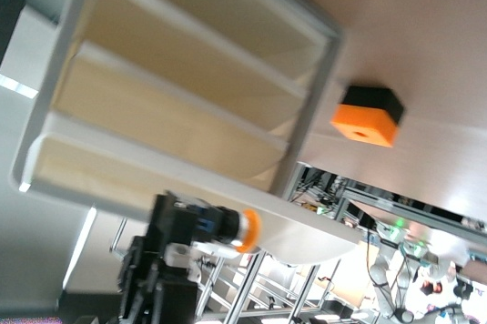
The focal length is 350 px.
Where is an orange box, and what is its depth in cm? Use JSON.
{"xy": [366, 116], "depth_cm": 52.7}
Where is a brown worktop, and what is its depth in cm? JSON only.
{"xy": [441, 63], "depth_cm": 39.7}
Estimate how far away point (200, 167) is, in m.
0.36
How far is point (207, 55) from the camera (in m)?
0.38
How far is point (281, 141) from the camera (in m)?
0.43
